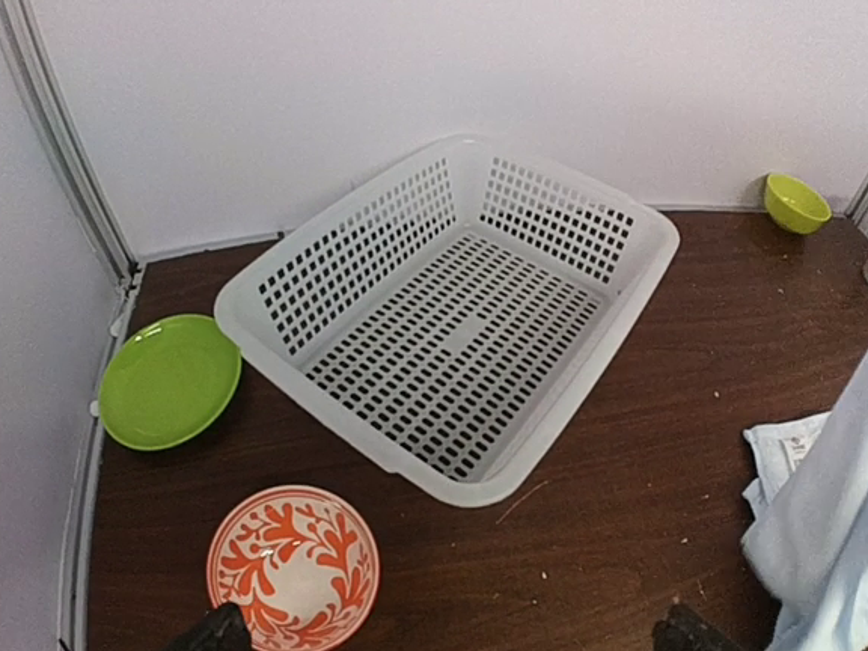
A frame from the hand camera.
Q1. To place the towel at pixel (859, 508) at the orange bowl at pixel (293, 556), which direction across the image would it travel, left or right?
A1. Left

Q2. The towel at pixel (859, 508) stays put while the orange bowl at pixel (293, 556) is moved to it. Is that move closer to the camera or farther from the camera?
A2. Closer

